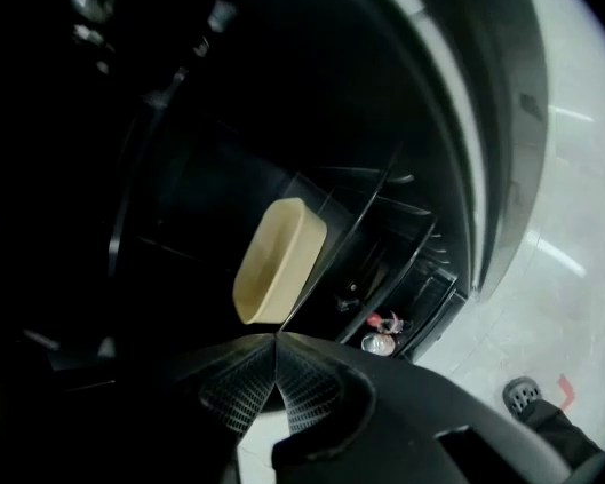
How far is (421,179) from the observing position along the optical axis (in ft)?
0.515

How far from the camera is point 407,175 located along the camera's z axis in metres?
0.166

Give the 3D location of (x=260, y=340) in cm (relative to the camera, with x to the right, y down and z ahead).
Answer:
(-2.4, 5.9, 9.2)

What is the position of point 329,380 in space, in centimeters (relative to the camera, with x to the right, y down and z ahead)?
(1.4, 6.1, 6.5)

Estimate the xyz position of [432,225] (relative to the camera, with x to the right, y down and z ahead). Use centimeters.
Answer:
(17.1, -2.1, 20.3)

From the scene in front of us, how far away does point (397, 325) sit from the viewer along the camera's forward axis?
1.397 feet

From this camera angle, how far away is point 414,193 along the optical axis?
0.620 ft

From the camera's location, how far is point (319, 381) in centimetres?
6.9

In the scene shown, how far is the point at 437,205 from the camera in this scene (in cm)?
17.8

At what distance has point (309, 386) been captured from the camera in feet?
0.245

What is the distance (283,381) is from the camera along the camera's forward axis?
0.304ft

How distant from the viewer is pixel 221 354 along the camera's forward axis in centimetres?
6.8
